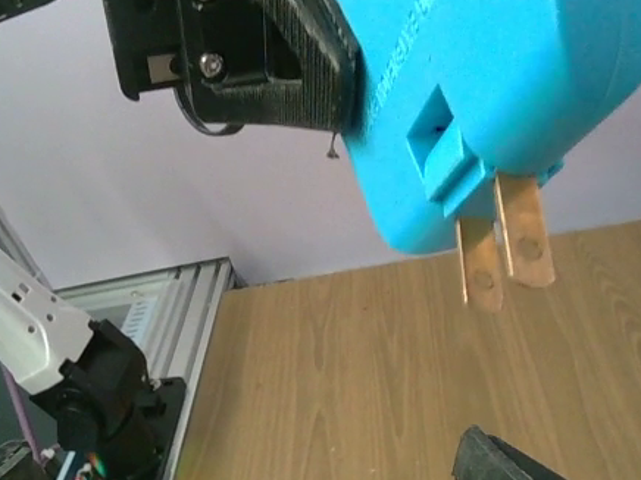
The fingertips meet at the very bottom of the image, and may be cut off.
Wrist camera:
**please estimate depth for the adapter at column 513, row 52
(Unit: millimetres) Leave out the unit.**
70

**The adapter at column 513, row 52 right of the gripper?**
Yes.

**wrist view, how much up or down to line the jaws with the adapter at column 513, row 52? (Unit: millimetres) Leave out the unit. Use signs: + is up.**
65

